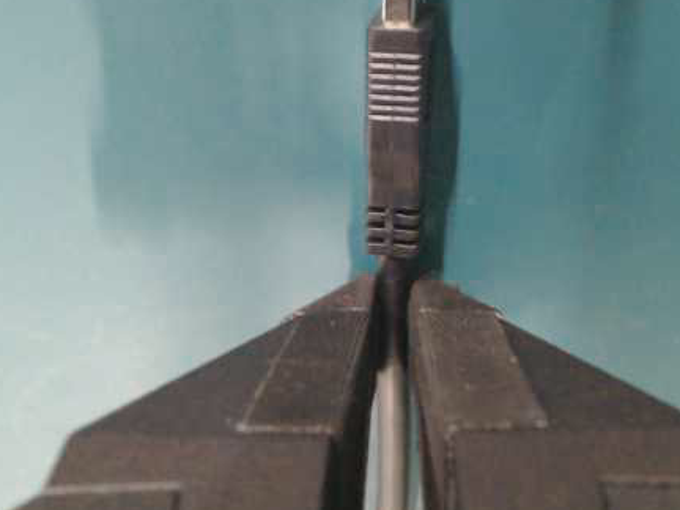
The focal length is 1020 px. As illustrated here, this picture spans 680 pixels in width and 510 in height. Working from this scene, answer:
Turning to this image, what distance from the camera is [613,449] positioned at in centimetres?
7.8

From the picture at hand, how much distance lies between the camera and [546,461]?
0.252ft

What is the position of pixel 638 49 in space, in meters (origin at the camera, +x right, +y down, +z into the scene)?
(0.043, -0.030, 0.146)

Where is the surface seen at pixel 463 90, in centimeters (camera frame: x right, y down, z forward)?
(1.8, -2.4, 15.1)

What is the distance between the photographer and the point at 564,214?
15.8 centimetres

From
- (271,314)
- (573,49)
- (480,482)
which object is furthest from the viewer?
(271,314)

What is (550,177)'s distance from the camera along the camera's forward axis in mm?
155

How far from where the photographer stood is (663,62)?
0.480 feet

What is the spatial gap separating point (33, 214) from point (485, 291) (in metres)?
0.073

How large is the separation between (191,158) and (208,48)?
0.018 meters

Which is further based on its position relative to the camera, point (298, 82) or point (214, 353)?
point (214, 353)

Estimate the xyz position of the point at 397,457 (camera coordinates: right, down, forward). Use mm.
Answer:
(10, 35, 178)

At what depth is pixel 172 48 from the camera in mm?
152

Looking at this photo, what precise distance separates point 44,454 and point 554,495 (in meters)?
0.132

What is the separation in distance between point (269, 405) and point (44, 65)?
85 millimetres

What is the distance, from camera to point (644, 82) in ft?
0.485

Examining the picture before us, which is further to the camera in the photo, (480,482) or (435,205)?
(435,205)

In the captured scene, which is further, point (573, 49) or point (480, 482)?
point (573, 49)

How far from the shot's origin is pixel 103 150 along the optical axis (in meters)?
0.159

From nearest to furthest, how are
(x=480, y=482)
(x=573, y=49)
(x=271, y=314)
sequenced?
(x=480, y=482)
(x=573, y=49)
(x=271, y=314)

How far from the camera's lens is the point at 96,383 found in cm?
17.8

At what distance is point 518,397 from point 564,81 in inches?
2.77

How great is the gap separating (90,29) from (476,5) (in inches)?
2.21
